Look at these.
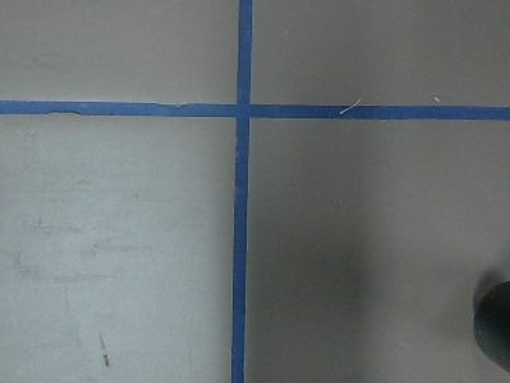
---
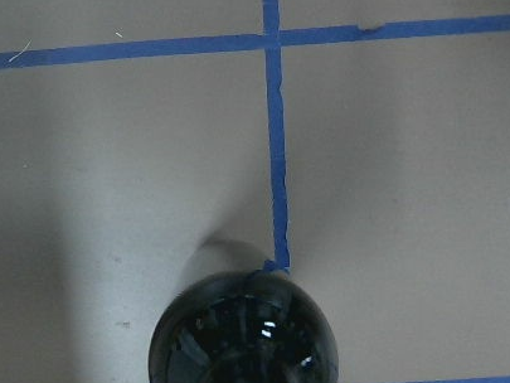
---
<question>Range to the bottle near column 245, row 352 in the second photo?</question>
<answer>About 7.6 in.</answer>
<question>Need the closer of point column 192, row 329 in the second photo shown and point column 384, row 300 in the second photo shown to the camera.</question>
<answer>Point column 192, row 329 in the second photo shown sits closer.</answer>
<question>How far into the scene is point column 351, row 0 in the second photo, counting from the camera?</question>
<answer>14.7 in.</answer>
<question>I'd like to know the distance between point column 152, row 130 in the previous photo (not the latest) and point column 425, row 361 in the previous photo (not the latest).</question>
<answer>Estimated: 11.0 in.</answer>
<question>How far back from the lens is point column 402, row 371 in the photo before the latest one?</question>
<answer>The depth is 20.2 in.</answer>
